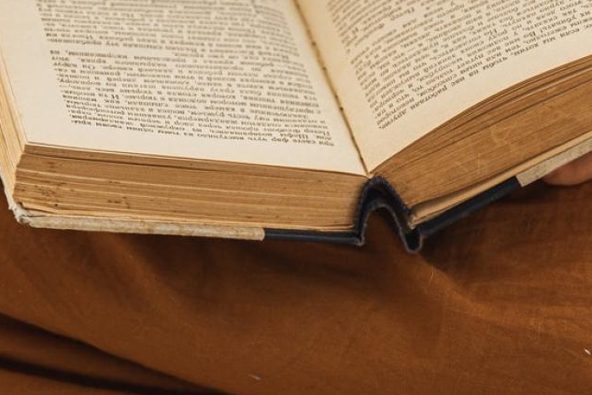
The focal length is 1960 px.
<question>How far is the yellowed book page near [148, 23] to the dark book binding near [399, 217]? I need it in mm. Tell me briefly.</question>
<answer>Best guess: 130 mm.</answer>
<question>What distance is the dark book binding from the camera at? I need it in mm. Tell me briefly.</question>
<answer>Roughly 765 mm from the viewpoint.</answer>
